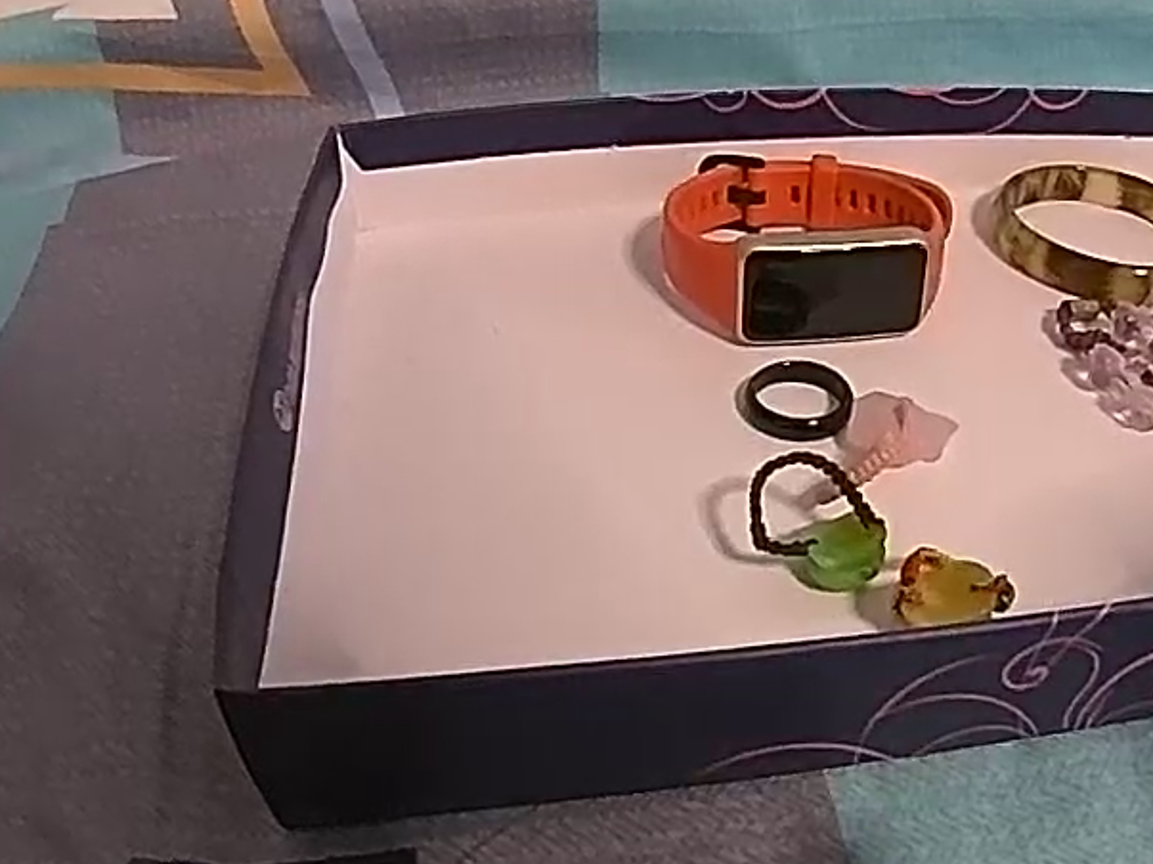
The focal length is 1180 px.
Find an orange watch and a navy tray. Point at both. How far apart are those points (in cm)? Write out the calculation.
Orange watch: at (800, 243), depth ≈ 24.3 cm
Navy tray: at (1044, 689), depth ≈ 17.2 cm
Offset in the image plane ≈ 9.0 cm
Depth offset = 24.3 − 17.2 = 7.1 cm
Distance = √(offset in the image plane² + depth offset²) = √(9.0² + 7.1²) = 11.5 cm
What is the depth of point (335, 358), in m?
0.254
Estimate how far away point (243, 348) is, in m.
0.260
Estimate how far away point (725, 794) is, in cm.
17.6
